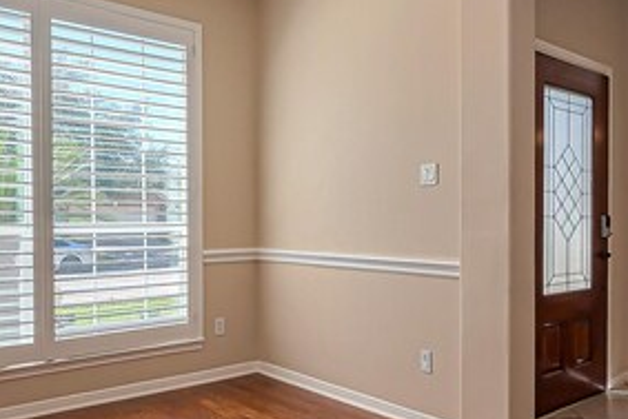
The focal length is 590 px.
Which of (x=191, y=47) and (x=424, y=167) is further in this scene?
(x=191, y=47)

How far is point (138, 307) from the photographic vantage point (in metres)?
4.16

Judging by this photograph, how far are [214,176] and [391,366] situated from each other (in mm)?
1973

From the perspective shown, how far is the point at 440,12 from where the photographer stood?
3.32m

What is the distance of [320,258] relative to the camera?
414cm

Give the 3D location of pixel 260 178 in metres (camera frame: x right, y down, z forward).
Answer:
(-0.39, -0.24, 4.76)

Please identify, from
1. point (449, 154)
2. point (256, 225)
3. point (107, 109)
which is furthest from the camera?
point (256, 225)

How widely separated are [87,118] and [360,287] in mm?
2040

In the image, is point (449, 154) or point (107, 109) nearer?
point (449, 154)

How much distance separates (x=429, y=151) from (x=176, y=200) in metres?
1.91

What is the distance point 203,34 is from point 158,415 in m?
2.66

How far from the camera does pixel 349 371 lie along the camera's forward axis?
153 inches

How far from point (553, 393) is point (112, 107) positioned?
3.38 meters

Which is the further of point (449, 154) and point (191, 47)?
point (191, 47)

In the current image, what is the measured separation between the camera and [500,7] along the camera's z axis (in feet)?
9.41

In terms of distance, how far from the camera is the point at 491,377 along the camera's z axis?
9.44ft

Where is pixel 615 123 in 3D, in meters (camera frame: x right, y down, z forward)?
(2.21, -0.63, 4.07)

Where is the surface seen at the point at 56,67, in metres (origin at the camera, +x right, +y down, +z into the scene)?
(-1.54, -0.86, 3.88)

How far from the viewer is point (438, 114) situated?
3349 mm

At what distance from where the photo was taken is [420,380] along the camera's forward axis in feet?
11.2

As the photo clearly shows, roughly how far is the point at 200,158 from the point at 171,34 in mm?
882

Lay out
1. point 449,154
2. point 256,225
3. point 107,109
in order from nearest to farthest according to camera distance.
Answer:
1. point 449,154
2. point 107,109
3. point 256,225

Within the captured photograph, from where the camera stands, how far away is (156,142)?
427 cm
